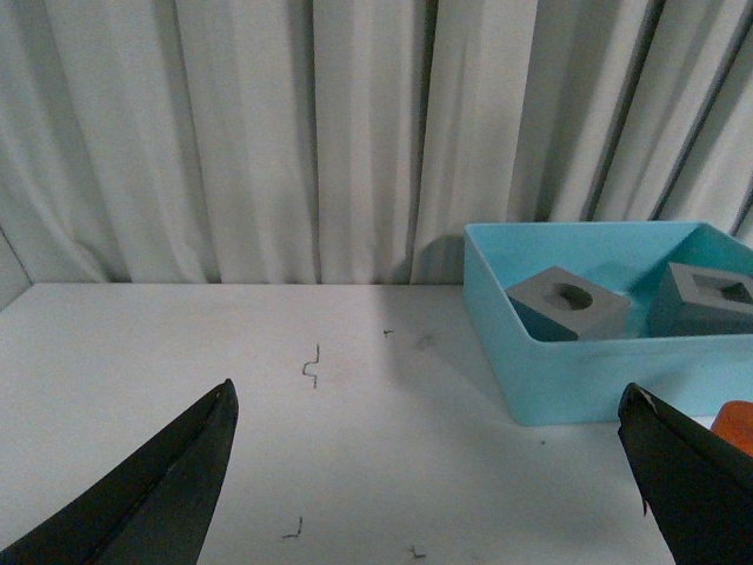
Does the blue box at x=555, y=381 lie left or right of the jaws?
right
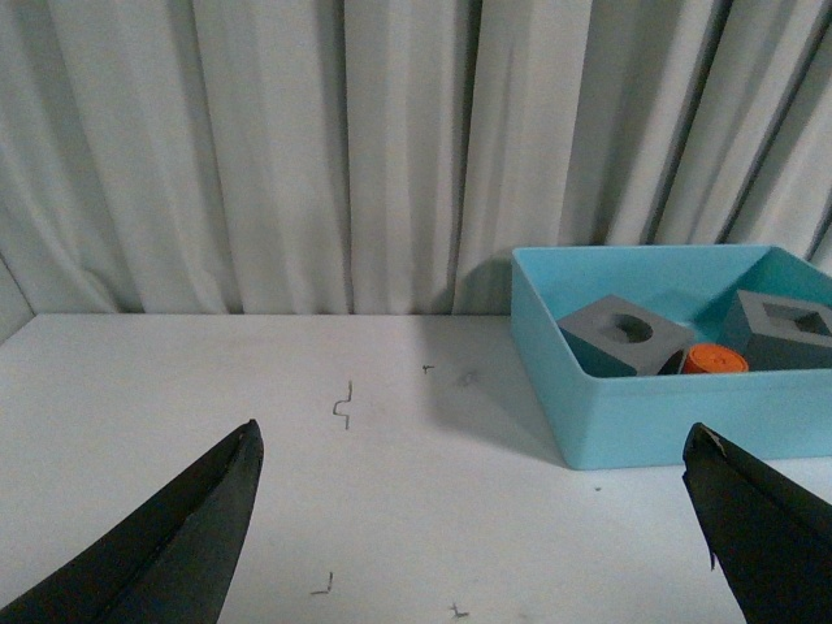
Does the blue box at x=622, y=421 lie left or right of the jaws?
right
